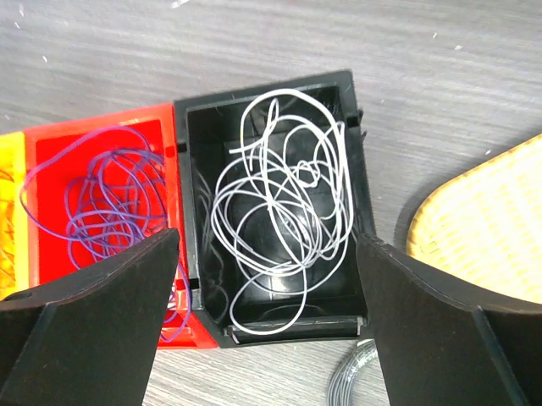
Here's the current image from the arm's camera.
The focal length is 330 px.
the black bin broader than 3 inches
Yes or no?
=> yes
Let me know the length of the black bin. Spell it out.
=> seven inches
